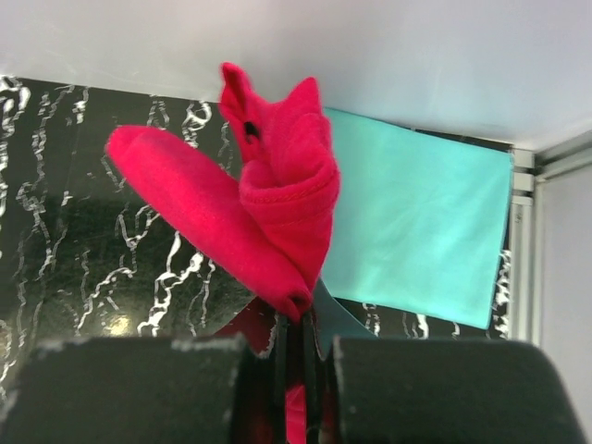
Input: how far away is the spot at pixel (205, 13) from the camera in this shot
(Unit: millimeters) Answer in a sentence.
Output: In camera coordinates, the spot at pixel (205, 13) has a depth of 270 mm.
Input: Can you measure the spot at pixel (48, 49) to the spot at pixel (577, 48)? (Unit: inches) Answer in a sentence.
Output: In the real scene, the spot at pixel (48, 49) and the spot at pixel (577, 48) are separated by 17.9 in, point to point.
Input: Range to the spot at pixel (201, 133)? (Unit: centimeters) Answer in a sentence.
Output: In camera coordinates, the spot at pixel (201, 133) has a depth of 41.4 cm.
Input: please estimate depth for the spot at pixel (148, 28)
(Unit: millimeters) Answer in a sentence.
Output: Looking through the camera, the spot at pixel (148, 28) is about 297 mm away.
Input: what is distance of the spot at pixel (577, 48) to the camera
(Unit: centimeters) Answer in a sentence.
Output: From the lens, the spot at pixel (577, 48) is about 26.1 cm away.
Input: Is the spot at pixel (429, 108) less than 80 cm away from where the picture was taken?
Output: Yes.
